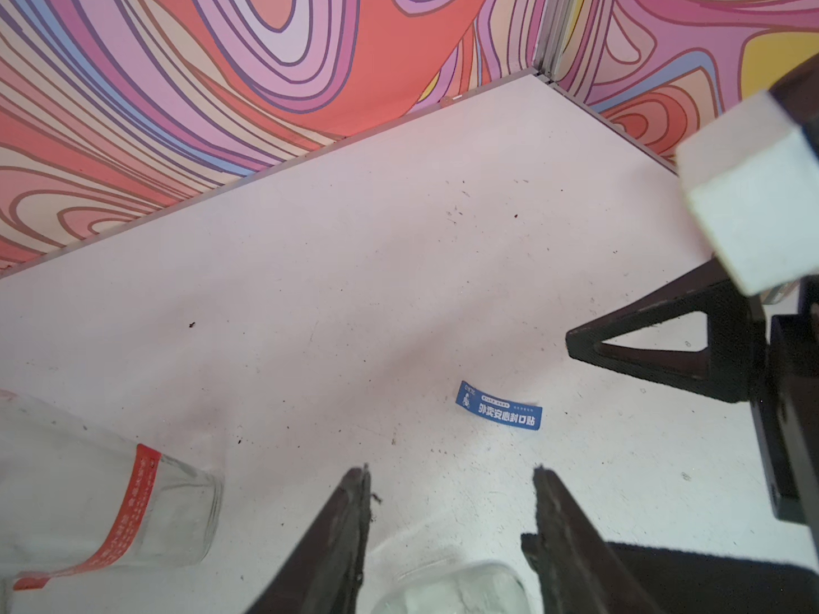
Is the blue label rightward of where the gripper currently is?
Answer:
Yes.
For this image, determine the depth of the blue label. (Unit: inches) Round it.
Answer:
Approximately 13 inches.
